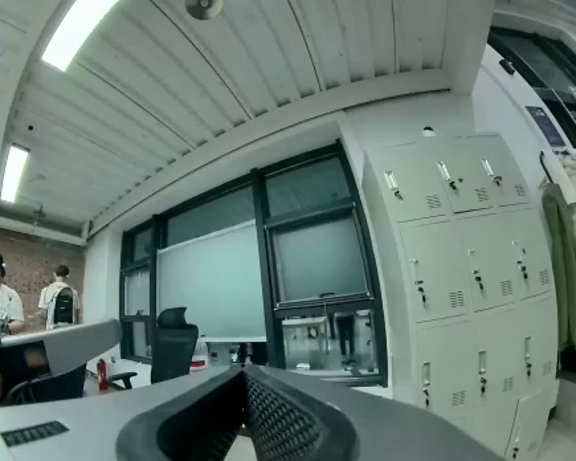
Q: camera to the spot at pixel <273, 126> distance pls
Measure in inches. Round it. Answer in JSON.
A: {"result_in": 74}
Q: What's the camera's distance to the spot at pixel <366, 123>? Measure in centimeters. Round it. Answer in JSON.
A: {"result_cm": 167}
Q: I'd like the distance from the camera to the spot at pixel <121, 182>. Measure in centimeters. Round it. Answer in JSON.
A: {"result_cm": 207}
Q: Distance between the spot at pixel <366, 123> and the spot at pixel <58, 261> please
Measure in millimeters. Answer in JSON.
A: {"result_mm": 4712}
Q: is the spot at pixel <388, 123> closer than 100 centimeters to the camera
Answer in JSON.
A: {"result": false}
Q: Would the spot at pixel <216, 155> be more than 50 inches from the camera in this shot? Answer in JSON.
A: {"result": true}
